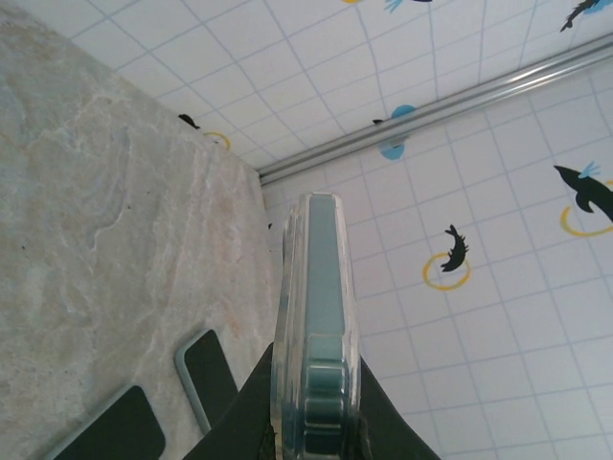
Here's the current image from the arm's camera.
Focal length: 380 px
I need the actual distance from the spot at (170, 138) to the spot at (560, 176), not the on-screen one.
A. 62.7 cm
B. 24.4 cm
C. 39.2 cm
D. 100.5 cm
A

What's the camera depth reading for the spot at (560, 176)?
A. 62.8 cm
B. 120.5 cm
A

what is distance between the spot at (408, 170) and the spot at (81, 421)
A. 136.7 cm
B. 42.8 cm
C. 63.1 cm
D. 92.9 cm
C

